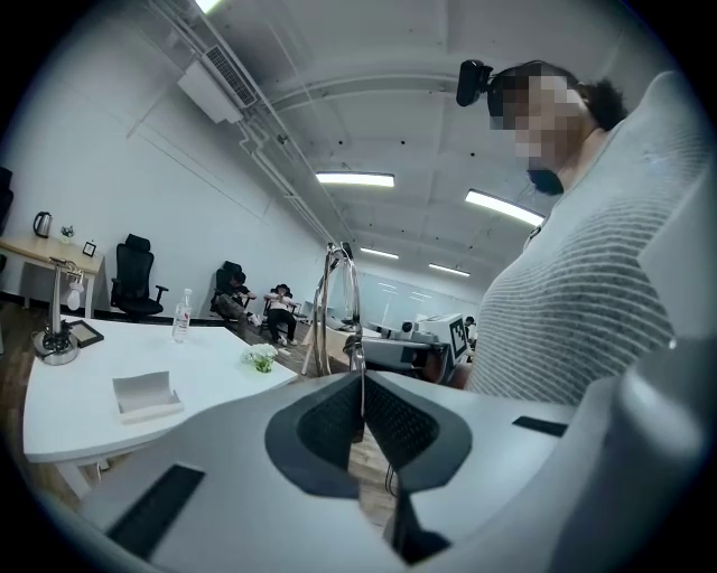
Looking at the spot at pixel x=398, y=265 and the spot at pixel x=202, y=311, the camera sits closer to the spot at pixel x=202, y=311.
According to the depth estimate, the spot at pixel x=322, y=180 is 2.38 meters from the camera.
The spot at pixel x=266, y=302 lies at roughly 3.41 meters from the camera.
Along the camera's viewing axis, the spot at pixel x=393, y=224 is 4.69 meters out.
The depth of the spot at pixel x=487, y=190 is 2.30 meters.
